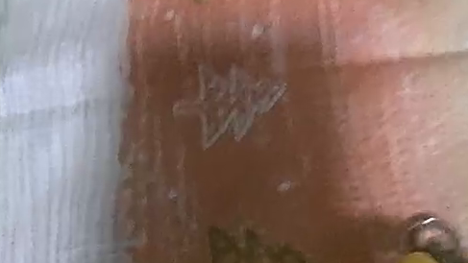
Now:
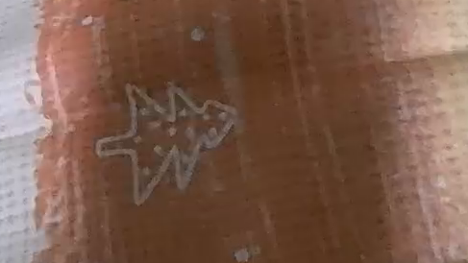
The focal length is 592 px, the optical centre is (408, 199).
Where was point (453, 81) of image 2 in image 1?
[443, 72]
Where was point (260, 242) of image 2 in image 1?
[299, 178]
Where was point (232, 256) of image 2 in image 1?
[276, 188]
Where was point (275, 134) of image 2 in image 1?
[312, 104]
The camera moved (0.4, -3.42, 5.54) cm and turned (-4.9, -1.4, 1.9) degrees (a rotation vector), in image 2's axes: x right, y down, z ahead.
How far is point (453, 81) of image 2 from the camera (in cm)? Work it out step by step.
Match in image 1: (443, 72)
Lens distortion: small
Without the rotation = (443, 72) rotated by (4.9, 1.4, -1.9) degrees = (453, 16)
Disparity in y = 16 - 81 = -65 px
Pixels from centre = 16 - 199 = -183 px
Depth = (focal length * move down - pixels from centre * move ahead) / disparity = (592 * (-3.42) - (-183) * 5.54) / (-65) = (-2024.64 - (-1013.82)) / (-65) = -1010.82 / (-65) = 15.6 cm
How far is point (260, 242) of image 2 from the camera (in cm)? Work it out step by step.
Match in image 1: (299, 178)
Lens distortion: small
Without the rotation = (299, 178) rotated by (4.9, 1.4, -1.9) degrees = (312, 131)
Disparity in y = 131 - 242 = -111 px
Pixels from centre = 131 - 199 = -68 px
Depth = (focal length * move down - pixels from centre * move ahead) / disparity = (592 * (-3.42) - (-68) * 5.54) / (-111) = (-2024.64 - (-376.72)) / (-111) = -1647.92 / (-111) = 14.8 cm
